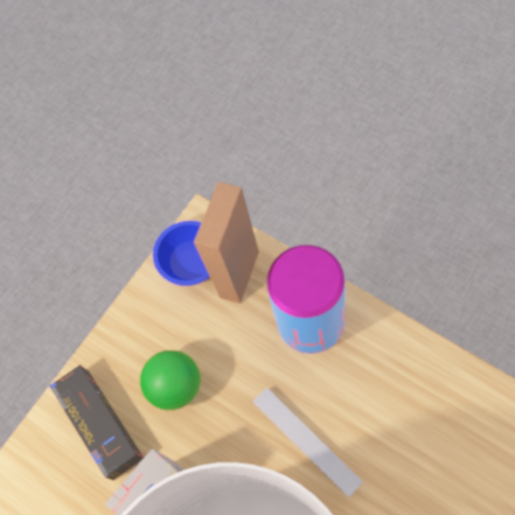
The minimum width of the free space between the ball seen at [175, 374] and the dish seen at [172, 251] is 6.9 cm.
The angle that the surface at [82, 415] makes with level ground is 0 degrees.
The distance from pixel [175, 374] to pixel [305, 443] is 13.5 cm.
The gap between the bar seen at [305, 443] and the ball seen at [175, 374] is 5.2 cm.
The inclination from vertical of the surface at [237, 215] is 1 degree.
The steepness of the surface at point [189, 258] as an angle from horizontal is 0 degrees.
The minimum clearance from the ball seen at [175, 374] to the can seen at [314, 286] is 8.4 cm.
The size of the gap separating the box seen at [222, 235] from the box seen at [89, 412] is 14.7 cm.
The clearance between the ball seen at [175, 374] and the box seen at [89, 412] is 3.3 cm.
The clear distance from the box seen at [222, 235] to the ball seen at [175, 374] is 7.0 cm.
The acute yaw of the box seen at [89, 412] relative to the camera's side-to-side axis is 55 degrees.
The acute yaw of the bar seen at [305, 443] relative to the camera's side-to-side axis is 46 degrees.
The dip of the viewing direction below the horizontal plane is 67 degrees.
